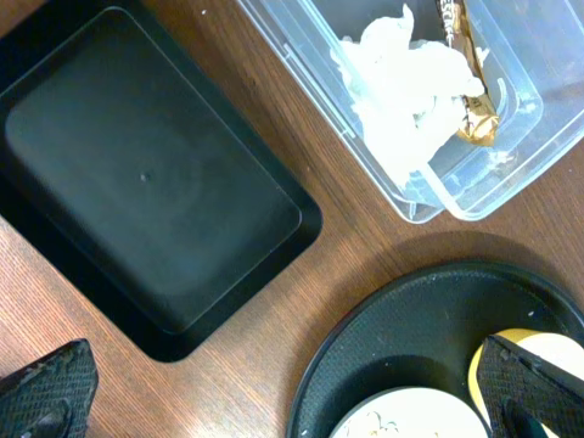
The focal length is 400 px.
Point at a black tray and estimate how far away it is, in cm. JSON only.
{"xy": [83, 123], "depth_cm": 33.3}
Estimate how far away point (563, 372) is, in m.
0.07
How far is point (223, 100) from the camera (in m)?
0.34
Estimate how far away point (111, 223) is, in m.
0.34
